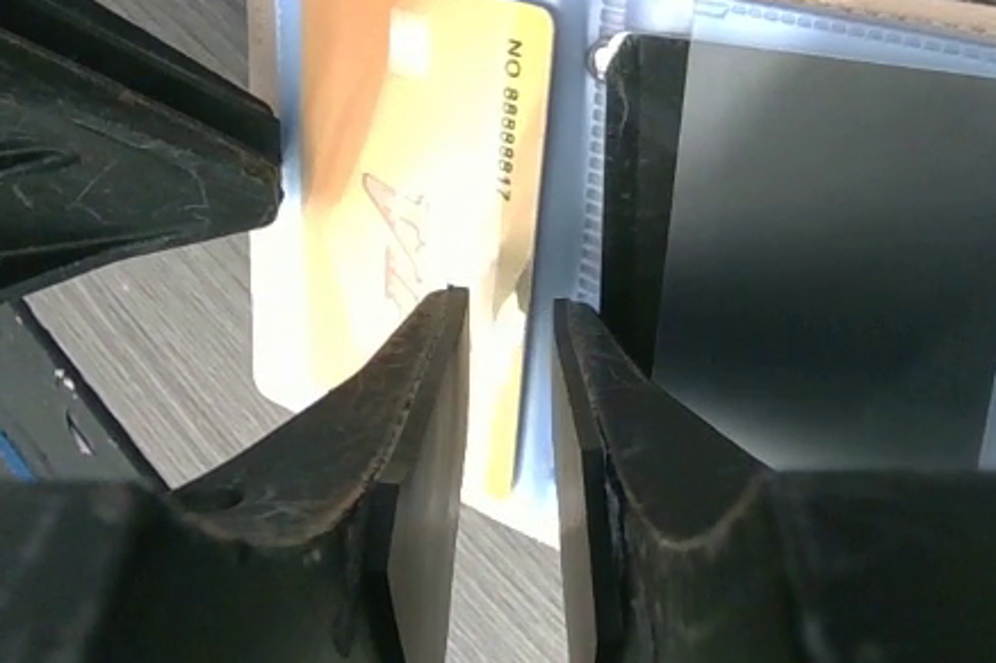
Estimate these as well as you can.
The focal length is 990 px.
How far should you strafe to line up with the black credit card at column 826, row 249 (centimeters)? right by 4.1 centimetres
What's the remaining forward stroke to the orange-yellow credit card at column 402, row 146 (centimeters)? 3.0 centimetres
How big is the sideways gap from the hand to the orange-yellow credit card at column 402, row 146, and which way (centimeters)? left by 1.7 centimetres
